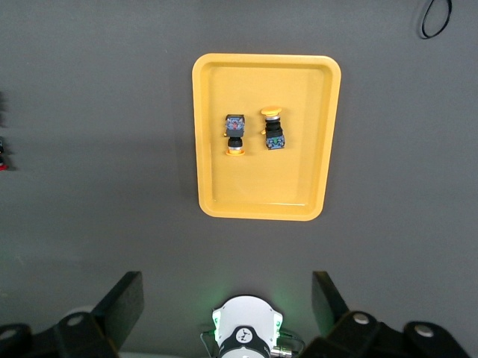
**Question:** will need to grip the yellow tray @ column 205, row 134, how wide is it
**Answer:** 267 mm

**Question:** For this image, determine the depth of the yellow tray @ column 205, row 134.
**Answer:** 581 mm

